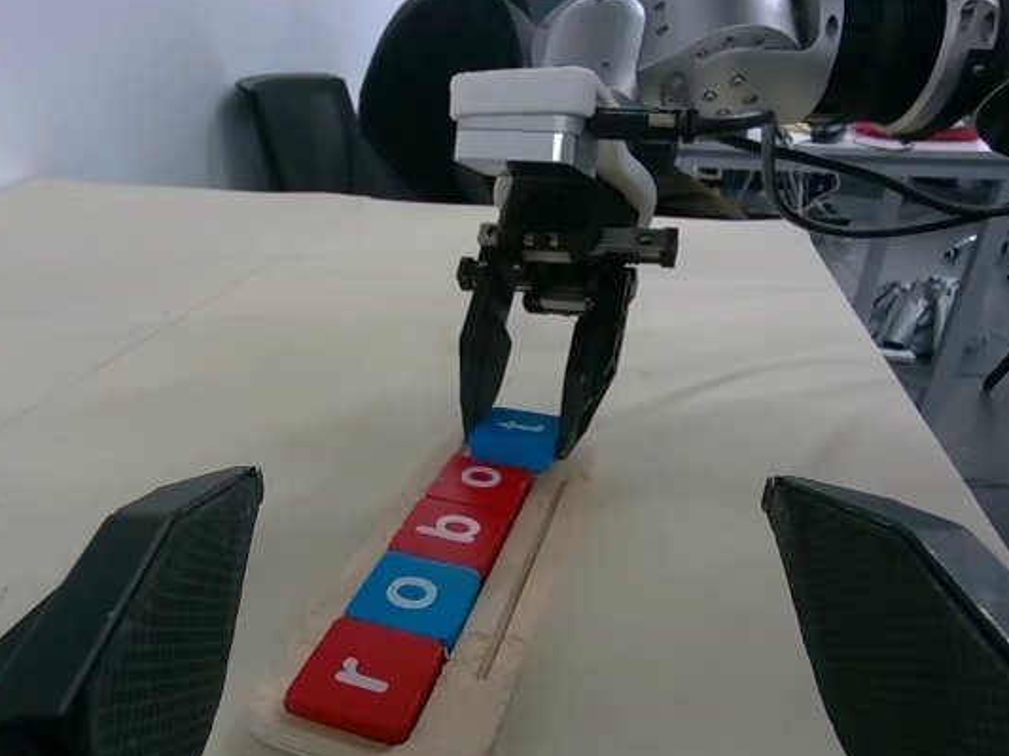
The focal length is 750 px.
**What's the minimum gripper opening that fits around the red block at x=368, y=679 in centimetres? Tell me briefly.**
I'd estimate 3.2 centimetres.

